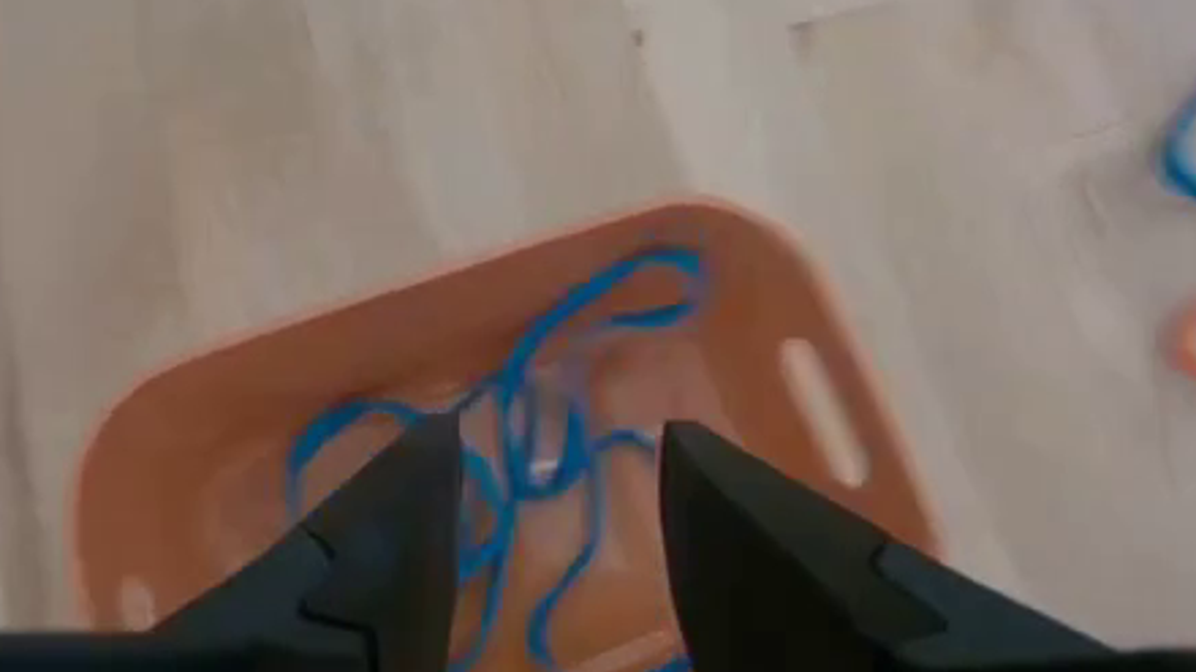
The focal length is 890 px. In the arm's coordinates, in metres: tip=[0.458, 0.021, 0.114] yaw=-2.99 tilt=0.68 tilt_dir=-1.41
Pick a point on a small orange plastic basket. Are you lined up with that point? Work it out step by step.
Small orange plastic basket: at (183, 510)
Where the gripper would land if it went straight down: (533, 519)
Offset right in the image ≈ -0.083 m
Offset up in the image ≈ 0.001 m
Image right, in the arm's axes = (cos(yaw), sin(yaw)) = (cos(-2.99), sin(-2.99)) = (-0.989, -0.151)
Image up, in the arm's axes = (-sin(yaw), cos(yaw)) = (0.151, -0.989)
Move = offset right × image right + offset up × image up = -0.083 × (-0.989, -0.151) + 0.001 × (0.151, -0.989) = (0.082, 0.012) m
Target = tip + move = (0.458, 0.021) + (0.082, 0.012) = (0.540, 0.033) m
Length of the move = √(0.082² + 0.012²) = 0.083 m
Lined up (within 0.02 m)? 0.083 ≥ 0.02, so no
